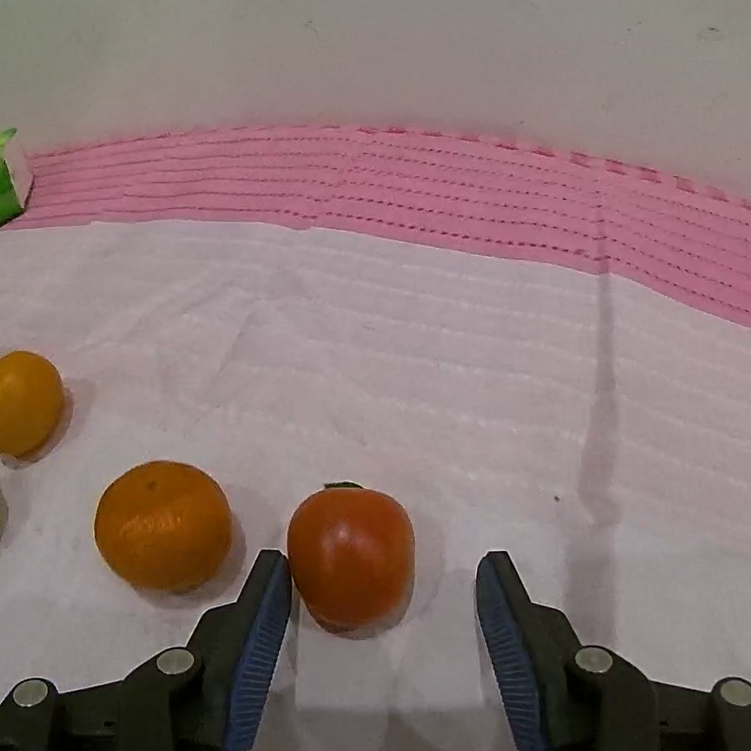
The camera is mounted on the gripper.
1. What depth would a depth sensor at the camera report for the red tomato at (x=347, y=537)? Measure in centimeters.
About 11.0 cm
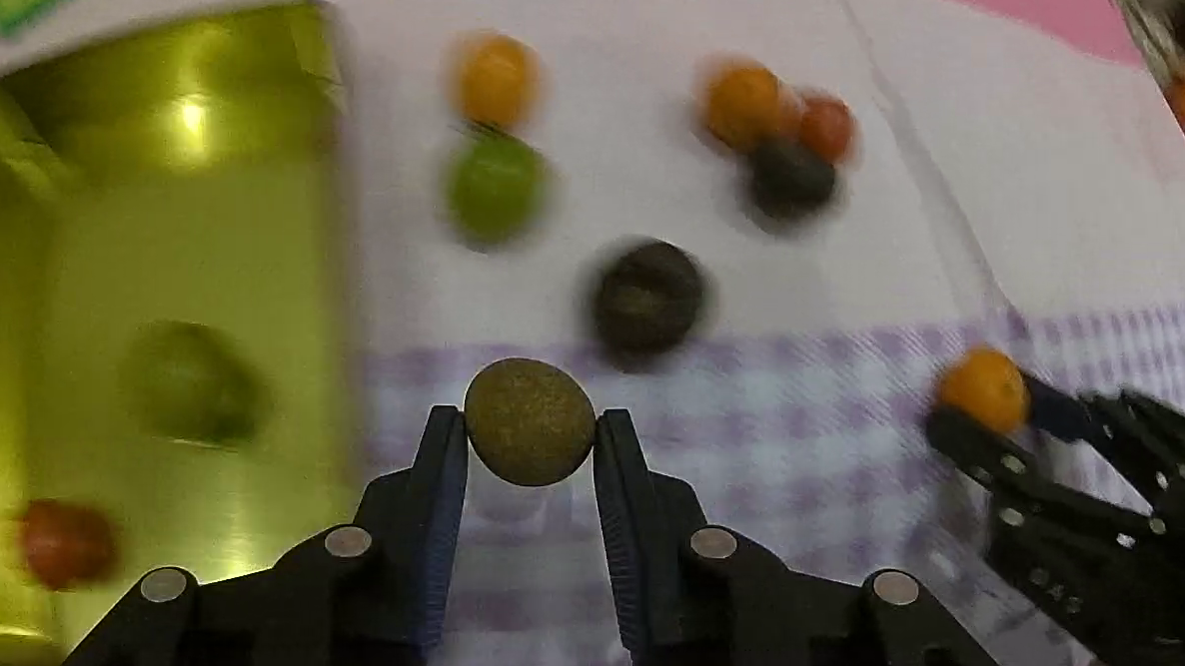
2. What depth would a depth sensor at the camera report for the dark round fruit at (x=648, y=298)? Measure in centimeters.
About 18.6 cm
